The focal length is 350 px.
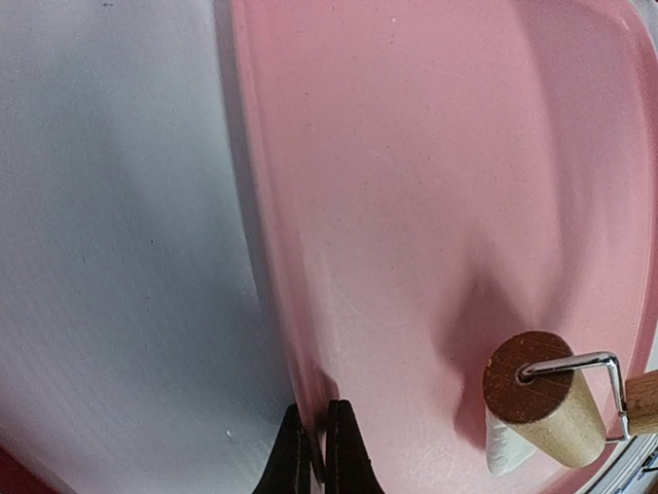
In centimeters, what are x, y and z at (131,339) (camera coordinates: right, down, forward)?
(-5.1, 2.6, 8.2)

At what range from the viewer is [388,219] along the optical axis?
93 millimetres

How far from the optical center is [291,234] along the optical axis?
0.285ft

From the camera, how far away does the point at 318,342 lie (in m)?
0.094

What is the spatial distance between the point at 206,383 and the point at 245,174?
58mm

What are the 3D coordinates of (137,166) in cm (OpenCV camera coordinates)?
(-4.5, -1.8, 7.6)

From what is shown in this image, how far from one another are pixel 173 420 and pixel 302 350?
45mm

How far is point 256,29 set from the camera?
76mm

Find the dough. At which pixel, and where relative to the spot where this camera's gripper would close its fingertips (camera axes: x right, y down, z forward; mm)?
(503, 449), offset (72, 31, 15)

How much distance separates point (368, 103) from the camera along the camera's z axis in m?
0.087

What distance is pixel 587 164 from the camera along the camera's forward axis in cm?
11.4

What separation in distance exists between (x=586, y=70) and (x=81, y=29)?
0.609 feet

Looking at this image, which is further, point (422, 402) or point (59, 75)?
point (422, 402)

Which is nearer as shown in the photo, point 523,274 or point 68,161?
point 68,161

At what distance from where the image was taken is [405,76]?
0.088 metres

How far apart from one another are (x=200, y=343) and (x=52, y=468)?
81 millimetres

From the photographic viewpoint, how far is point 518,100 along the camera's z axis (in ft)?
0.329
